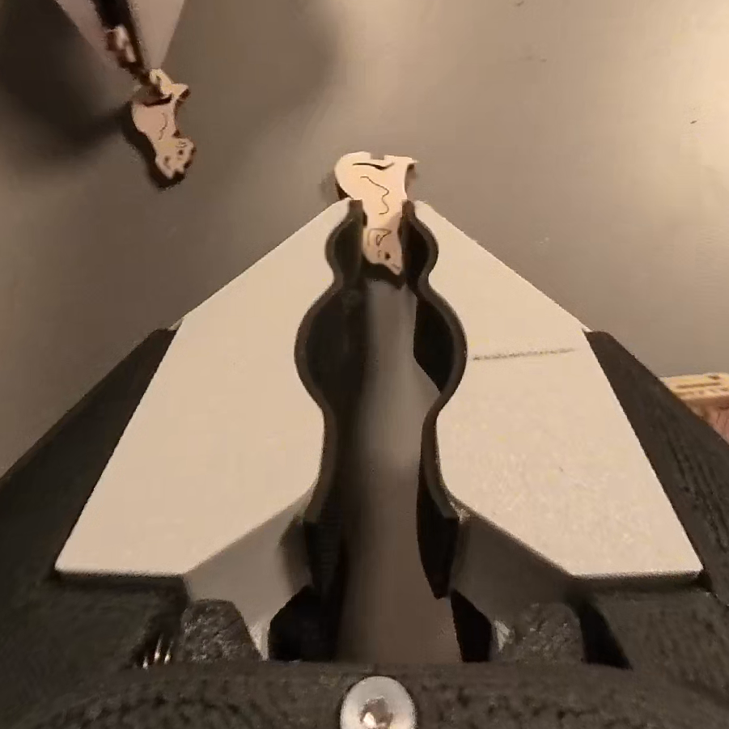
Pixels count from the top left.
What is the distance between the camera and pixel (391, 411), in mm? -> 148 mm
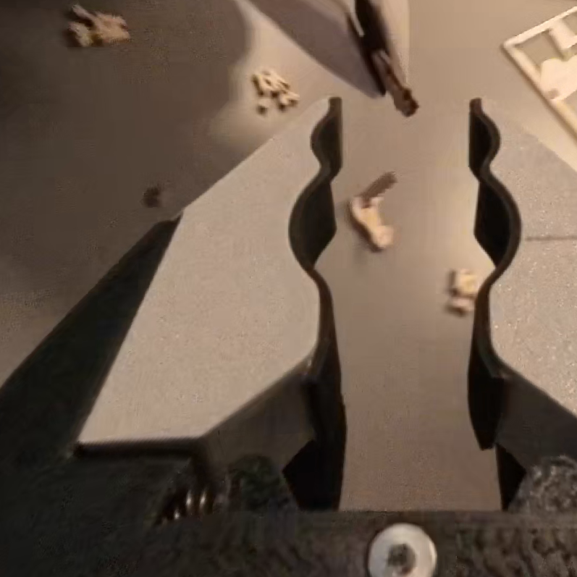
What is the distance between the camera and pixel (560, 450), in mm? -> 67 mm
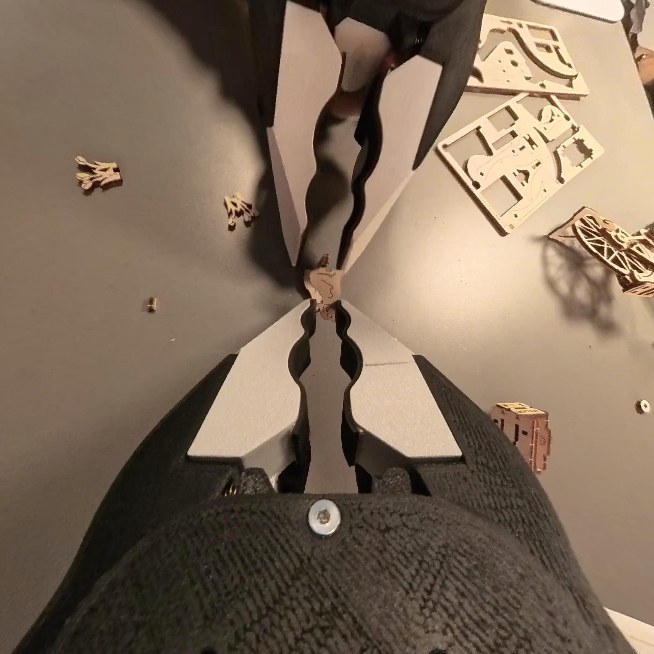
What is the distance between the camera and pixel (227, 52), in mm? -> 188 mm
